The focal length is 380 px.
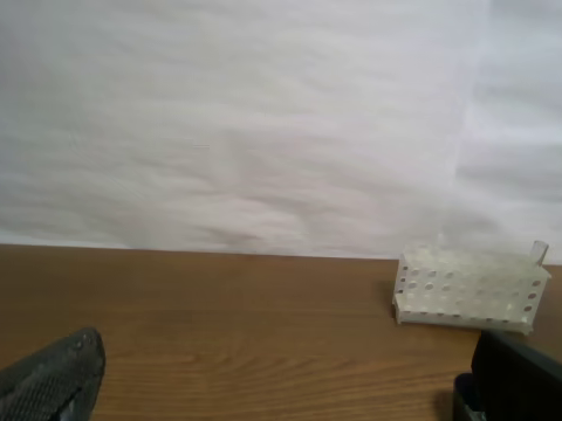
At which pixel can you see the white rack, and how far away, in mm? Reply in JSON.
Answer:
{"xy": [470, 288], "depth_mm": 494}

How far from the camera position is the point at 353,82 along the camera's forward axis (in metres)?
0.573

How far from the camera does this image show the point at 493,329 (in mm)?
512

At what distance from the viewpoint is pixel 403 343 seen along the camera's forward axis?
1.565 feet

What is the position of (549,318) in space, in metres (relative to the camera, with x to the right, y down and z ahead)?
(0.391, 0.157, 0.539)

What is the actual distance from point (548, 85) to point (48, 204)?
837 millimetres

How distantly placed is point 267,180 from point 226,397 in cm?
34.7

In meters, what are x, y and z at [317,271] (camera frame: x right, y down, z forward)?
(0.062, 0.103, 0.636)

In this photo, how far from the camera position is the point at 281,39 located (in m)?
0.550

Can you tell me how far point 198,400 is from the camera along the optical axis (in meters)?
0.382

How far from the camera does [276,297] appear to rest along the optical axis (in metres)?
0.562

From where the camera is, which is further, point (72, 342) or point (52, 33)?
point (52, 33)

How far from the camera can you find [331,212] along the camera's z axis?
658 mm

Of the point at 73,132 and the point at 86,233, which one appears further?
the point at 86,233

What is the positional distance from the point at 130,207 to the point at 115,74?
0.712ft

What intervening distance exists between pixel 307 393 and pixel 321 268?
0.898 feet

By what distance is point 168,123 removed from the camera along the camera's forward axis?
598mm

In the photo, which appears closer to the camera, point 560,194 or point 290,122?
point 290,122
